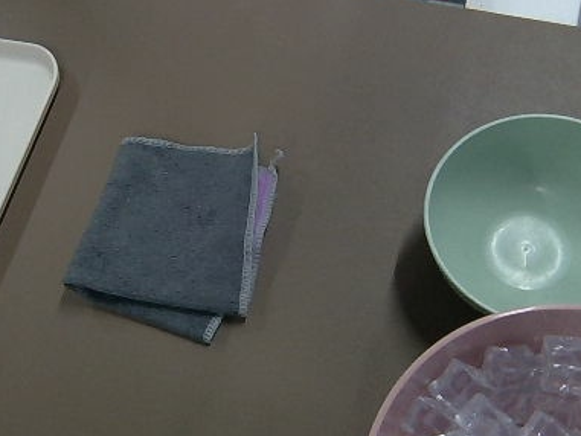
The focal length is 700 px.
How much is the distance from the surface at (322,234) to the surface at (388,122) in millimeters? No need to be exact. Leave out the unit. Answer: 98
How much is the distance from the surface at (276,121) to the surface at (144,156) in millimeters? No need to be exact. Leave out the unit. Answer: 101
How much is the distance from the surface at (578,313) to the surface at (493,32) in millimeters? No need to be exact. Leave out the unit. Answer: 257
